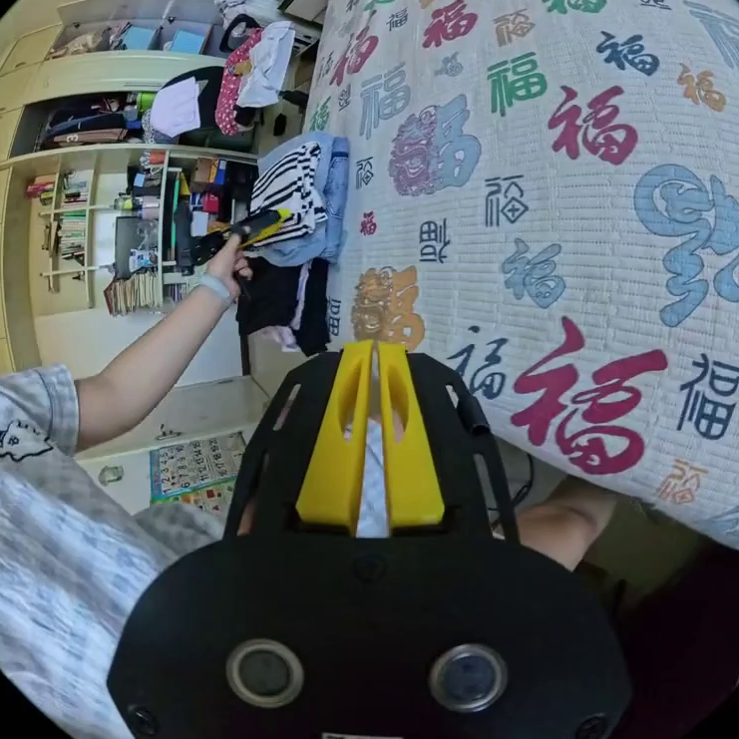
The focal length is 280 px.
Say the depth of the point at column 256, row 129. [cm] Roughly 164.1 centimetres
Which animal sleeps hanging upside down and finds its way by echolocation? A bat
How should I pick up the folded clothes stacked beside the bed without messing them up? Support the stack from underneath and keep it level so the folds stay in place.
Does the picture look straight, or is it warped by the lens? It is warped by a wide fisheye-style lens, with curved lines and dark rounded corners.
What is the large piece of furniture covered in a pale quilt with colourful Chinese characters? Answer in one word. Bed
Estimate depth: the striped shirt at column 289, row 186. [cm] Roughly 46.1 centimetres
